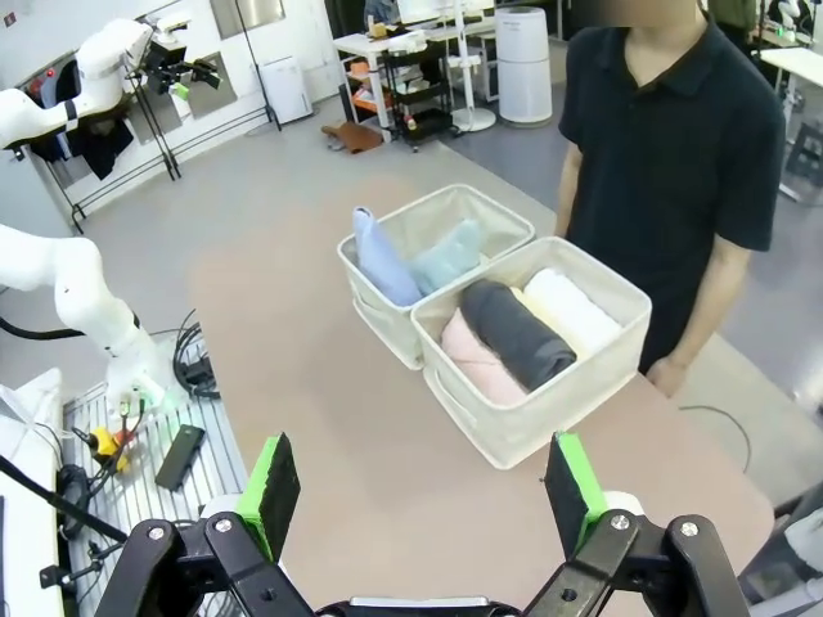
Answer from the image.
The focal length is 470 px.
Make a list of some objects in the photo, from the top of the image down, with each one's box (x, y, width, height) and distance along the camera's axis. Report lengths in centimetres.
white cylindrical air purifier: [496, 6, 57, 117], 263.5 cm
white desk: [333, 17, 163, 126], 266.8 cm
brown bag: [321, 122, 62, 32], 325.2 cm
white fabric storage basket: [338, 185, 197, 185], 85.6 cm
blue rolled towel: [354, 208, 69, 99], 74.2 cm
light teal cloth: [410, 219, 74, 77], 69.9 cm
white fabric storage basket: [412, 238, 240, 231], 55.2 cm
white rolled towel: [523, 269, 98, 91], 70.5 cm
dark gray rolled towel: [460, 280, 116, 112], 57.3 cm
pink rolled towel: [441, 308, 86, 98], 65.8 cm
black rectangular device: [156, 424, 48, 67], 85.1 cm

